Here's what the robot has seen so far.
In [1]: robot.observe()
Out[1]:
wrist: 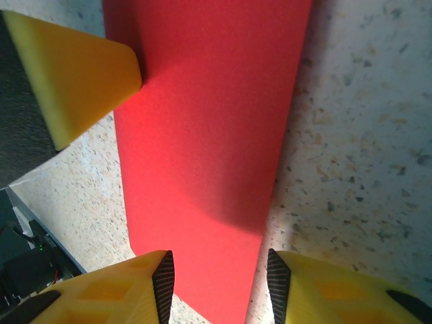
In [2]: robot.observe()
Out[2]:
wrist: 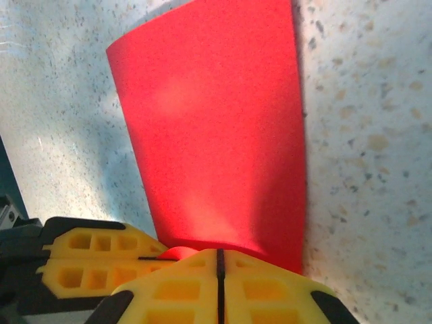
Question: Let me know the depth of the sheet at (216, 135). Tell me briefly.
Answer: I'd estimate 10.0cm.

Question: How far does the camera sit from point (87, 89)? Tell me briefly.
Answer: About 17.4cm from the camera.

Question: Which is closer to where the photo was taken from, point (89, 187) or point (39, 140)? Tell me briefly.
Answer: That would be point (89, 187).

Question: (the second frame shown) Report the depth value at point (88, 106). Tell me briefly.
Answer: Its depth is about 18.1cm.

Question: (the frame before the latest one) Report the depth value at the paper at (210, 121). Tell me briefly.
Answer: It's about 9.7cm away.

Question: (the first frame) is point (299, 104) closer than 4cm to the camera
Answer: no

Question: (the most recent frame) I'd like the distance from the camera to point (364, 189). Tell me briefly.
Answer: It's roughly 6.9cm from the lens.

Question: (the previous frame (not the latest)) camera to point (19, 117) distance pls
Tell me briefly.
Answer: About 6.8cm.

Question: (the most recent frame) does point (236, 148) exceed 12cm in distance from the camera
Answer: no

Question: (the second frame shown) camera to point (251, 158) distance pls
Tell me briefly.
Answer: The depth is 9.1cm.

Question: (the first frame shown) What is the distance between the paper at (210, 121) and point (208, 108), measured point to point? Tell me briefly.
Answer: Somewhere around 0.5cm.

